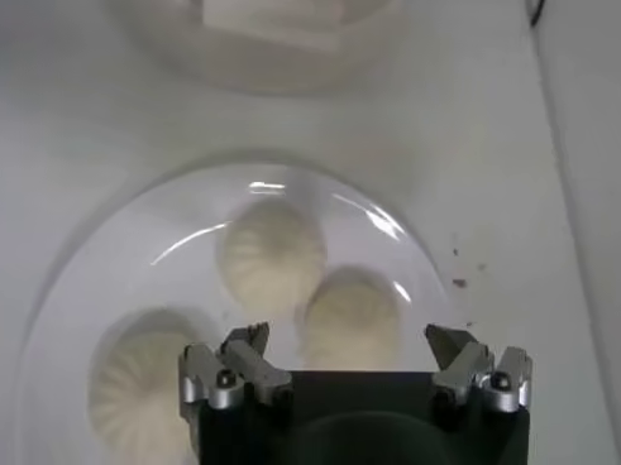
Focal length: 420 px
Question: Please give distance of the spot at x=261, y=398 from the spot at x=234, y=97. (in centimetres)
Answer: 27.4 centimetres

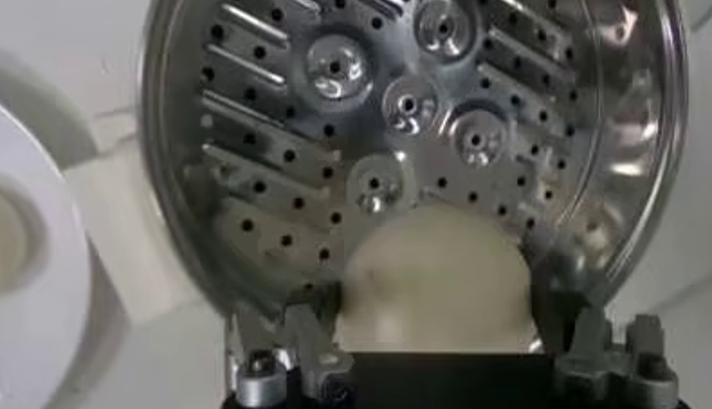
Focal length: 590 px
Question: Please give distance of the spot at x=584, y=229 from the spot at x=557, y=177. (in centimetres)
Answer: 3.8 centimetres

